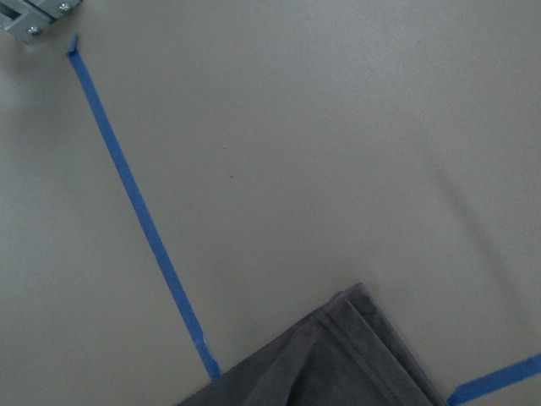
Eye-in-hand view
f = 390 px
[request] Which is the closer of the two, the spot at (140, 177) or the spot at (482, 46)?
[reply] The spot at (482, 46)
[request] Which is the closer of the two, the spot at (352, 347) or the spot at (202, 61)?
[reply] The spot at (352, 347)
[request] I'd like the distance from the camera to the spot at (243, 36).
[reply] Approximately 283 mm
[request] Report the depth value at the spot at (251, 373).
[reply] Approximately 264 mm
